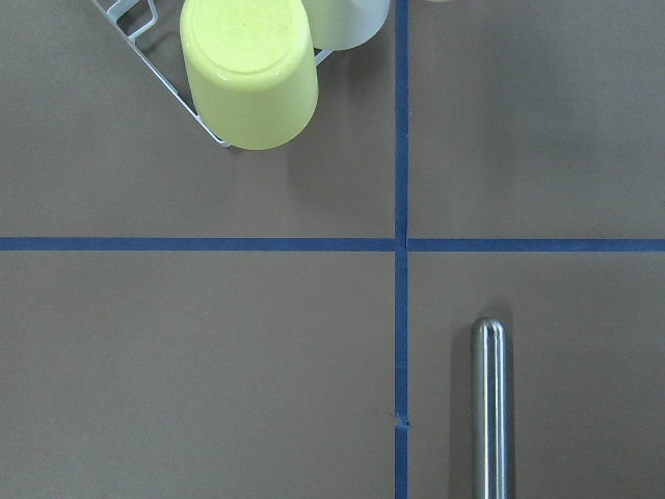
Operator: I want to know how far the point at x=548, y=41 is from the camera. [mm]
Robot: 373 millimetres.
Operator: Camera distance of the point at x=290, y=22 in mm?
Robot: 214 millimetres.
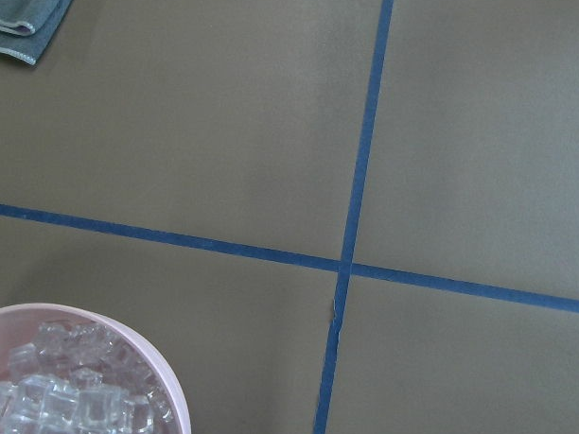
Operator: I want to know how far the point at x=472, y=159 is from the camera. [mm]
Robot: 379 millimetres.
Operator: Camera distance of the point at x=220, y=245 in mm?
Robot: 381 millimetres.
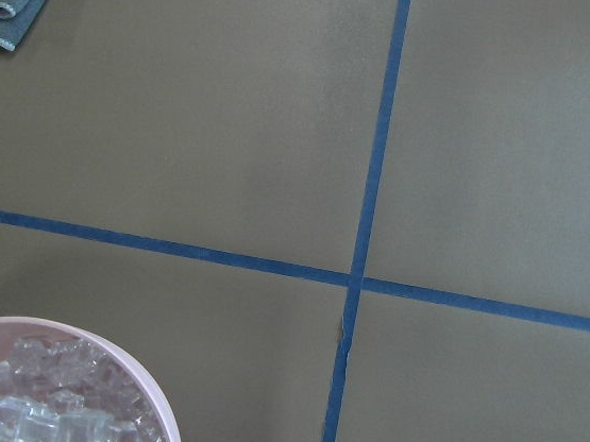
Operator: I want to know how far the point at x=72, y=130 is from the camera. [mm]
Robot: 404 millimetres.
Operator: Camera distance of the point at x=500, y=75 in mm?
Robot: 398 millimetres.
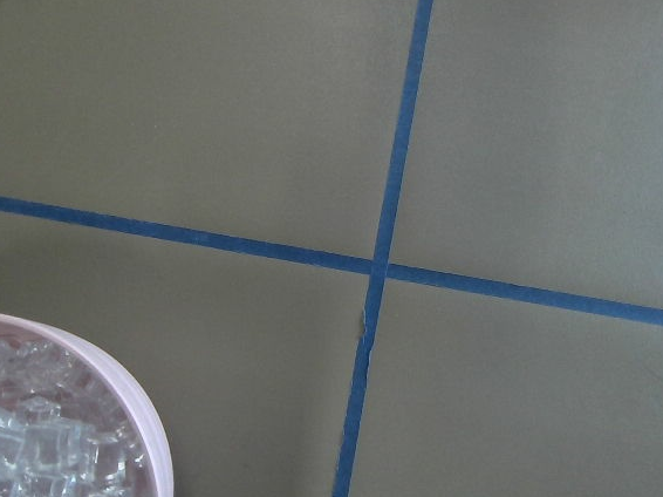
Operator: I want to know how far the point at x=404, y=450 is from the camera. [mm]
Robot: 348 millimetres.
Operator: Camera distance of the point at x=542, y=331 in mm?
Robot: 349 millimetres.
